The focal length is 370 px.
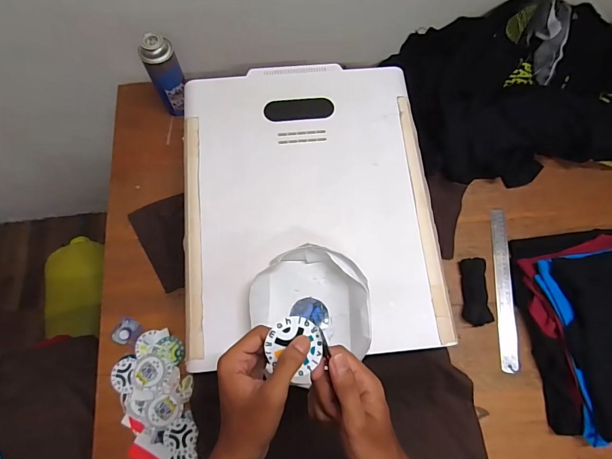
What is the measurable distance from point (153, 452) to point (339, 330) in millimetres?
392

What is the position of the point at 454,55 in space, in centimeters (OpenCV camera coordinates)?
(32.1, -37.4, 81.2)

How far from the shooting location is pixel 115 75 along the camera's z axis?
68.00 inches

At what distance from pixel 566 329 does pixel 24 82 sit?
77.45 inches

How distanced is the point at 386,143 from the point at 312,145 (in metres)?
0.126

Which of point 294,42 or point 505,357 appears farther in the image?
point 294,42

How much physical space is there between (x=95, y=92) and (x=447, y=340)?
1847 mm

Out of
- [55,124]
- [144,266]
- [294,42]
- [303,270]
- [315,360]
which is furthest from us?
[55,124]

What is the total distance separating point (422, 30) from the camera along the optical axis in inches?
33.63

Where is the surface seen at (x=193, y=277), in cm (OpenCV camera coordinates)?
(-17.2, 7.4, 56.5)

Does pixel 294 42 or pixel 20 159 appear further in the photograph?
pixel 20 159

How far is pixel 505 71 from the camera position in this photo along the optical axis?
30.89 inches

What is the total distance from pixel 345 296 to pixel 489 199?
446 mm

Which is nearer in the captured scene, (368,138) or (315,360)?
(315,360)

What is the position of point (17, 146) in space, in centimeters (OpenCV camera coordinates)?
(-124.9, -35.9, 162.9)

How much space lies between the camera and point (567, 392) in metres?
0.643

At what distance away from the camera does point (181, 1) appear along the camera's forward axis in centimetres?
75.4

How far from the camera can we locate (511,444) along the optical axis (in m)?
0.644

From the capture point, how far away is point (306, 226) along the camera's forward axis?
23.60 inches

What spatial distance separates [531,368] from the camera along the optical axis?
0.683 meters

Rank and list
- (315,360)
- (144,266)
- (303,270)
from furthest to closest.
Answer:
1. (144,266)
2. (303,270)
3. (315,360)

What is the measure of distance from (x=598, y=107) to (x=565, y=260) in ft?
1.269

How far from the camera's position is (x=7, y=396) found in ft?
2.622
